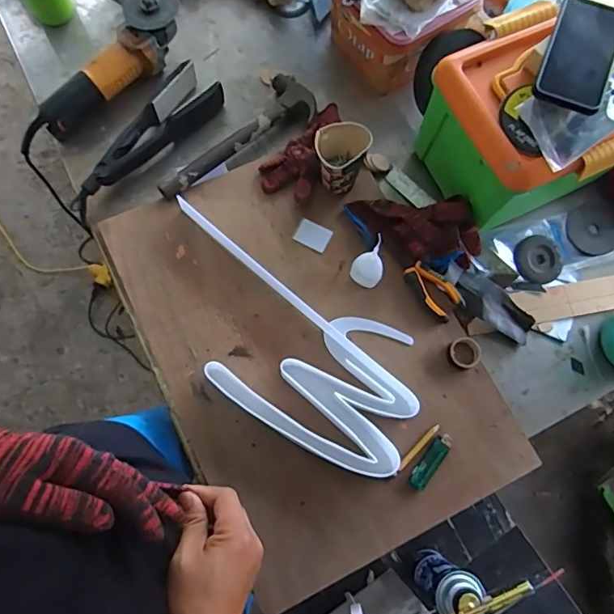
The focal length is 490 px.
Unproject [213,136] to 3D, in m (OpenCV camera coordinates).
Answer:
(-0.157, -0.288, 0.829)

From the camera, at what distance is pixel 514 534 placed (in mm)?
809

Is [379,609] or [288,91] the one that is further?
[288,91]

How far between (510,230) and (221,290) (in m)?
0.457

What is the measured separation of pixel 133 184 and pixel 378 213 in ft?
1.289

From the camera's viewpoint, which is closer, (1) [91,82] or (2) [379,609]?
(2) [379,609]

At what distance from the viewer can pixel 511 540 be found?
80.6 cm

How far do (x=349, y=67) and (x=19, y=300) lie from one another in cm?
116.2

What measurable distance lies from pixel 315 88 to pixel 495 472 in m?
0.683

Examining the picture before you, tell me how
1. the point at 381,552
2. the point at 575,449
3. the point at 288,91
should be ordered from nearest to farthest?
the point at 381,552 → the point at 288,91 → the point at 575,449

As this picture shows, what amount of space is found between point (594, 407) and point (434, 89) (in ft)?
3.867

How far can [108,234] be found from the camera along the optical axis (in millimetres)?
739

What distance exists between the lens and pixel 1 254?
1.478 meters

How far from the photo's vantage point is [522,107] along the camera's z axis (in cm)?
60.6

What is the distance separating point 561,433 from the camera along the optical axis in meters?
1.446

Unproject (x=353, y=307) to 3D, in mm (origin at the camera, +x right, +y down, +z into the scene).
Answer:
(70, 0, 729)

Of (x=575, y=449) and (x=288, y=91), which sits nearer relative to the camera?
(x=288, y=91)

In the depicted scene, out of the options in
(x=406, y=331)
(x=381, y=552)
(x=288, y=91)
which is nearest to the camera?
(x=381, y=552)

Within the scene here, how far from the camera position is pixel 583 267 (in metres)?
0.764

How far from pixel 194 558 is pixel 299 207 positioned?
0.513 meters

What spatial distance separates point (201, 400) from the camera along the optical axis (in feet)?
2.219

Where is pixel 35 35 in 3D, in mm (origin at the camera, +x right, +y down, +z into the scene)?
(-471, -472, 858)

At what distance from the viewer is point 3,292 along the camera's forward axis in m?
1.447
